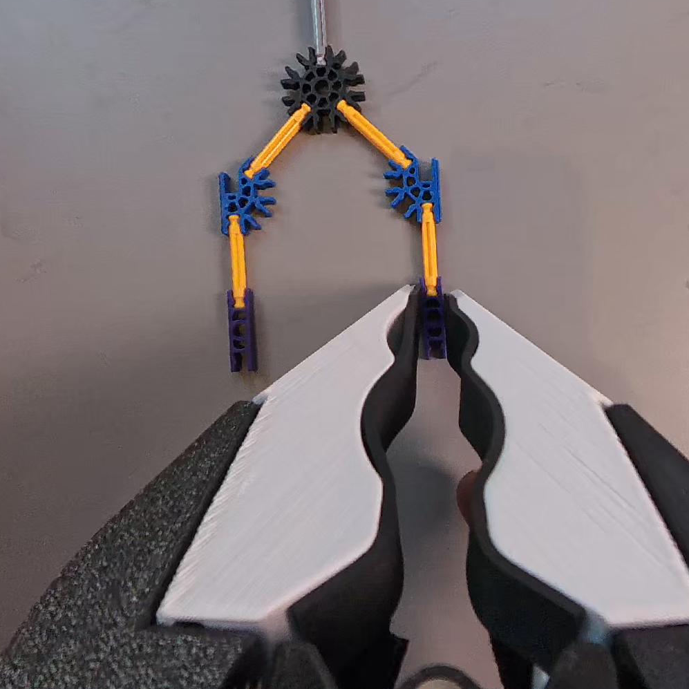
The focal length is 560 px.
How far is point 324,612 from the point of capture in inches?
2.63

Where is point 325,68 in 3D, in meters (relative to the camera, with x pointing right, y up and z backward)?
(-0.003, 0.075, -0.157)

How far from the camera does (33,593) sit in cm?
17.0

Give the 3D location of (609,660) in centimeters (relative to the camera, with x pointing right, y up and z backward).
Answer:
(2.9, -3.4, -5.5)

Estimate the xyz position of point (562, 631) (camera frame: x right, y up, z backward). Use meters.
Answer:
(0.026, -0.034, -0.062)

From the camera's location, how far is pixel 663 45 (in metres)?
0.145

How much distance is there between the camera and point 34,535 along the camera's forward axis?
171mm

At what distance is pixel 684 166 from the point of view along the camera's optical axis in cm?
14.3

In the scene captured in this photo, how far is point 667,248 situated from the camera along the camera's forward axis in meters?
0.143

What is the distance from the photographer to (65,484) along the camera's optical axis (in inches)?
6.70

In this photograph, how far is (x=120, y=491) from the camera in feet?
0.549

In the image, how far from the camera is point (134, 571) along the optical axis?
0.074m
